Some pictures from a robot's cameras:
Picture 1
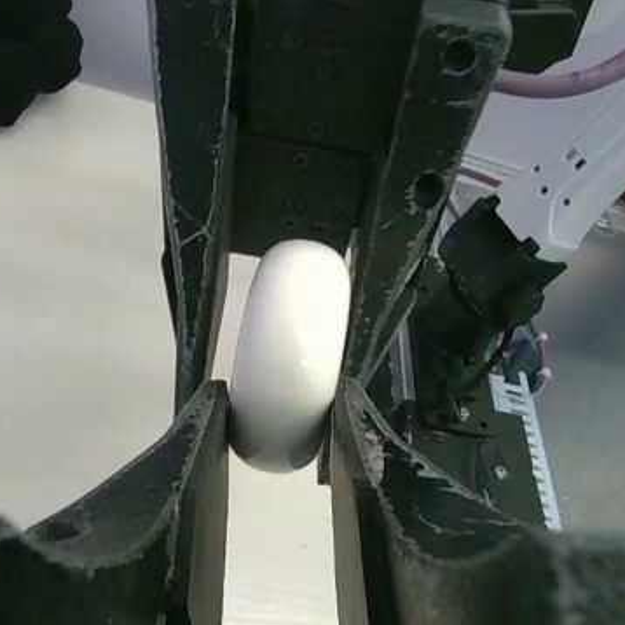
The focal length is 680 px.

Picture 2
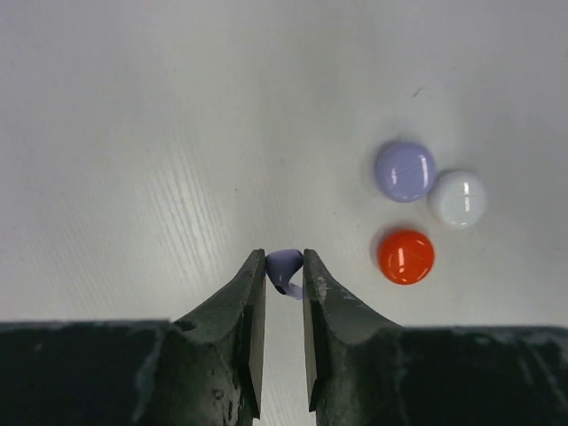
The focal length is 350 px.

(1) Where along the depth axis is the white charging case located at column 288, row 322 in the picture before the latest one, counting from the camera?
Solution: Roughly 125 millimeters.
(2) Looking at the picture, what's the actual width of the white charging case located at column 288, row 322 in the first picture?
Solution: Roughly 20 millimeters.
